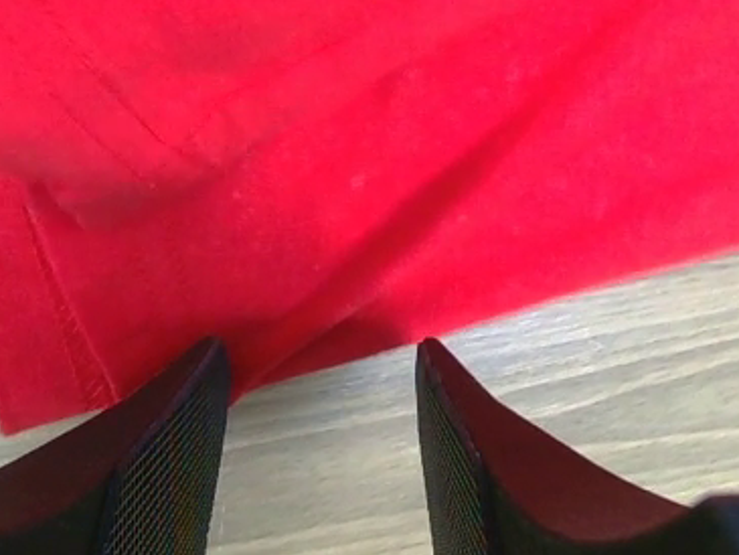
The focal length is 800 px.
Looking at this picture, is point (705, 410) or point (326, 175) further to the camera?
point (705, 410)

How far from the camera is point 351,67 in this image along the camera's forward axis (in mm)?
137

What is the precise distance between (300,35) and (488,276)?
0.202ft

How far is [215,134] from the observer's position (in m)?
0.132

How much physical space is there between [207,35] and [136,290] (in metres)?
0.046

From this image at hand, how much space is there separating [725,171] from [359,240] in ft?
0.269

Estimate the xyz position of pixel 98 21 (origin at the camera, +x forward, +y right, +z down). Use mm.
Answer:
(119, -42, -39)

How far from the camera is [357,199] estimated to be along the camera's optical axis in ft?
0.481

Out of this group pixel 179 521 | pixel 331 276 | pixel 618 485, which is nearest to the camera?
pixel 618 485

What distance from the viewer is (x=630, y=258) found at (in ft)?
0.559

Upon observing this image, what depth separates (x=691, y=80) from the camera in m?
0.159

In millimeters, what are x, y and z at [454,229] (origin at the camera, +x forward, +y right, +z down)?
(154, 16, -9)

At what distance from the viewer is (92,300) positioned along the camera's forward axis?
13.6 centimetres

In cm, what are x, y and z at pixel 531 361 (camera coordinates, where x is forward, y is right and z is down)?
(17.7, 3.6, 1.8)

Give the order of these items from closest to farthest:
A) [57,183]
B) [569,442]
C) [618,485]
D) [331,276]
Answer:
[618,485] < [57,183] < [331,276] < [569,442]

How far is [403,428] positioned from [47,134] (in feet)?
0.311

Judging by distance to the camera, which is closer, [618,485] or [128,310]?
[618,485]

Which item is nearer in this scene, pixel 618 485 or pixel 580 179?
pixel 618 485

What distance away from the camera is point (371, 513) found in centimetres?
17.9

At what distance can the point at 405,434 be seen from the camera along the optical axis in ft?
0.571

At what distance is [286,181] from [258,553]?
8.5cm

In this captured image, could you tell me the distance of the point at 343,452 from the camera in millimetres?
171

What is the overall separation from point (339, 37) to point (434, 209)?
38mm
